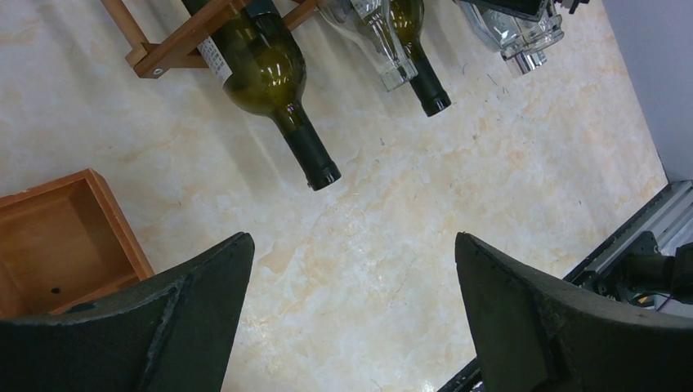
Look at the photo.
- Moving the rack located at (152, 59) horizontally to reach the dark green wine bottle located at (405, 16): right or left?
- right
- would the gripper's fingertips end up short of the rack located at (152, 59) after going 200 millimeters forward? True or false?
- false
